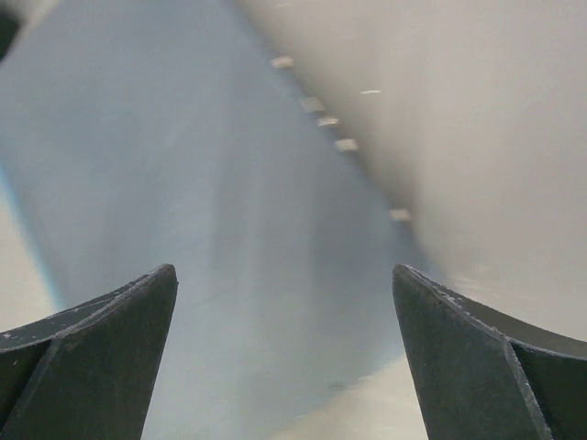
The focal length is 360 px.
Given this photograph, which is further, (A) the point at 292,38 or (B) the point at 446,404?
(A) the point at 292,38

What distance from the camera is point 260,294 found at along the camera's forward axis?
0.878 feet

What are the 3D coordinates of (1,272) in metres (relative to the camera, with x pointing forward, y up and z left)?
(0.407, -0.057, 0.335)

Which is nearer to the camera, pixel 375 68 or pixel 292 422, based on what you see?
pixel 292 422

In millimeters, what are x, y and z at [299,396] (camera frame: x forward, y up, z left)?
(253, -123, -4)

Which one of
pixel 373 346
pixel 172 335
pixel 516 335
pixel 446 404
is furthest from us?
pixel 172 335

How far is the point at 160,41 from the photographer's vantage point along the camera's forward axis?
12.26 inches

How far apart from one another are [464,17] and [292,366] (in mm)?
295

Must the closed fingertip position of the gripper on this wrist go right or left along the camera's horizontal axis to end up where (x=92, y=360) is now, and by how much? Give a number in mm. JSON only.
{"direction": "left", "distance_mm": 44}

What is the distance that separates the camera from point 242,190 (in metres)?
0.278

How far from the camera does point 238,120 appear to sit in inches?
11.15

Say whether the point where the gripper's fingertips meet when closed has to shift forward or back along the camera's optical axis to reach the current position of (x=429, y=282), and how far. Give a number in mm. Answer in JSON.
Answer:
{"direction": "back", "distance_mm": 30}

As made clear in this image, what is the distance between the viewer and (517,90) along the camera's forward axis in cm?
26.1

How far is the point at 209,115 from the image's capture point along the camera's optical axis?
0.292m

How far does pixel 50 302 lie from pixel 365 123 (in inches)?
12.72

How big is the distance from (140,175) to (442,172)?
247mm

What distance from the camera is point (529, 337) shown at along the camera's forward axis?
0.076m

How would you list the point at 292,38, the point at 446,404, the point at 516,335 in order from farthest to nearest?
the point at 292,38
the point at 446,404
the point at 516,335

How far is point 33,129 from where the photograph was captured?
0.350m

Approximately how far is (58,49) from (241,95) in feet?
0.692

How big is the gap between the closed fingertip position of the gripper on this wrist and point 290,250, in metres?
0.114

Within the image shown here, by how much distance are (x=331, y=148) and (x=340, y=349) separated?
0.466ft

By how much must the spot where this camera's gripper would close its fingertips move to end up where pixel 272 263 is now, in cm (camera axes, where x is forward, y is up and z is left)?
(11.7, -1.0, 1.2)

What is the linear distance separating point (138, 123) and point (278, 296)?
0.195 m

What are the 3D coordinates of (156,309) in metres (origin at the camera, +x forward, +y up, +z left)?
(0.125, -0.030, 0.048)

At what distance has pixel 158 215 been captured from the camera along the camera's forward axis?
29.9cm

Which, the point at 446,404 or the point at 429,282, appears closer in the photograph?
the point at 446,404
